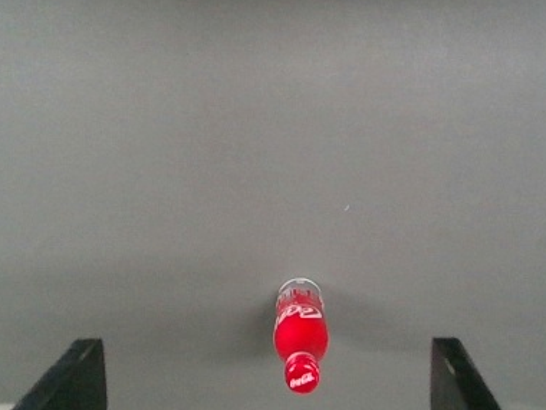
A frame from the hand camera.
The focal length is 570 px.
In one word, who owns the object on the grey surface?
Unknown
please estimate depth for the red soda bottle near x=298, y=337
55.0cm.
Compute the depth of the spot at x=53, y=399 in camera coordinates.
12.0cm.
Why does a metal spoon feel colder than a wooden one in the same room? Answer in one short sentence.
Metal conducts heat away from your hand faster than wood does.
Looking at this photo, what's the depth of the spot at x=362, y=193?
62.4cm.
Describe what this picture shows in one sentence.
A small red Coca-Cola bottle is on a plain grey surface, with two dark gripper fingers at the bottom corners of the view.
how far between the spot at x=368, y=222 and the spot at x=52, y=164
35.0cm.
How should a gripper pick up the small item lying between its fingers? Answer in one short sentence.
Close the fingers gently around the middle of its body so it isn't crushed and doesn't roll away.
